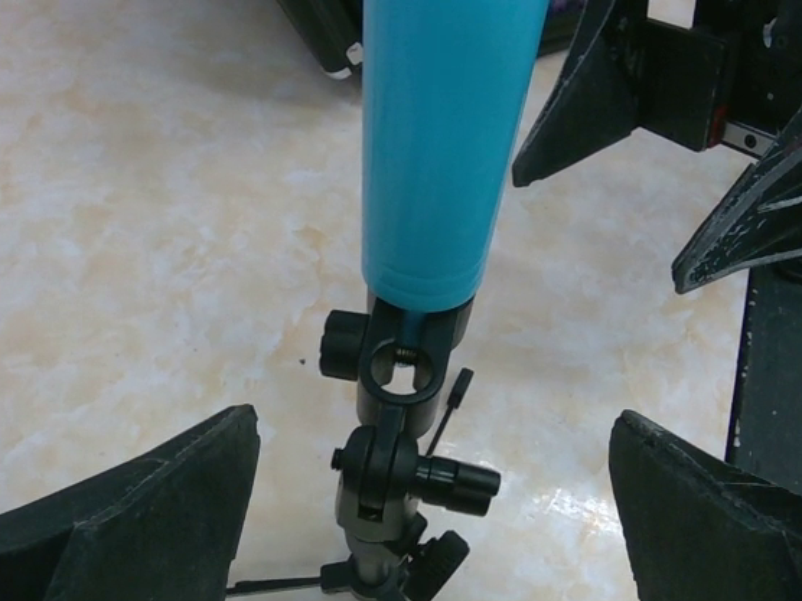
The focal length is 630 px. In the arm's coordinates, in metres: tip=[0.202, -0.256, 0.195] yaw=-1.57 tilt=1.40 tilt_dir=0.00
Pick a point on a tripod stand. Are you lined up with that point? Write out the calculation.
Tripod stand: pixel (380, 536)
Spot straight below the gripper: (426, 426)
Offset right in the picture ≈ -0.011 m
Offset up in the picture ≈ -0.020 m
Picture right, in the arm's axes = (cos(yaw), sin(yaw)) = (cos(-1.57), sin(-1.57)) = (0.001, -1.000)
Picture up, in the arm's axes = (-sin(yaw), cos(yaw)) = (1.000, 0.001)
Move = offset right * picture right + offset up * picture up = -0.011 * (0.001, -1.000) + (-0.020) * (1.000, 0.001) = (-0.020, 0.011) m
Target = tip + move = (0.202, -0.256) + (-0.020, 0.011) = (0.182, -0.245) m
Length of the move = sqrt((-0.020)^2 + 0.011^2) = 0.023 m
Lined up (within 0.02 m)? 0.023 >= 0.02, so no
